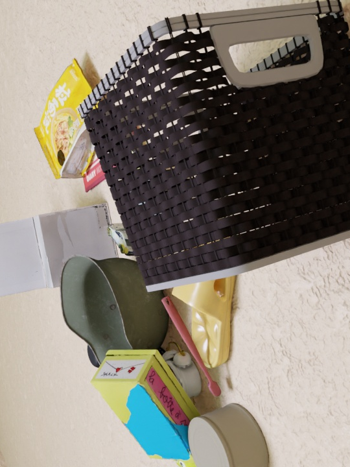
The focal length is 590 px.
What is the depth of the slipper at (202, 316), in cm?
97.3
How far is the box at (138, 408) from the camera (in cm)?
106.3
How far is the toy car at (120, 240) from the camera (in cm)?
122.6
